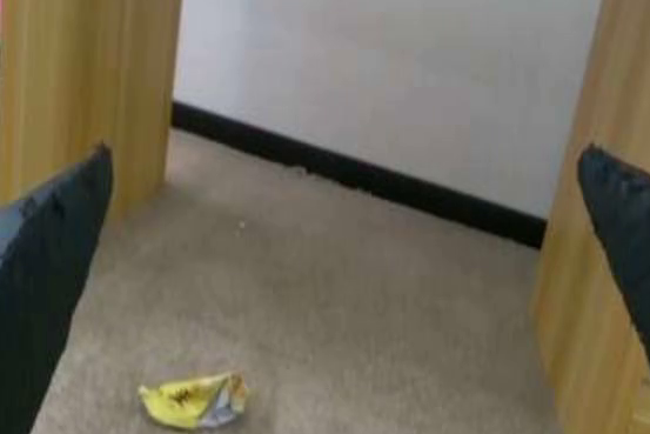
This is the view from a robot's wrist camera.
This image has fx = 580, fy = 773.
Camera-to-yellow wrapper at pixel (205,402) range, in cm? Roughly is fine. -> 60 centimeters
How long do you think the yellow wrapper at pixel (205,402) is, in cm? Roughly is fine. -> 10 centimeters
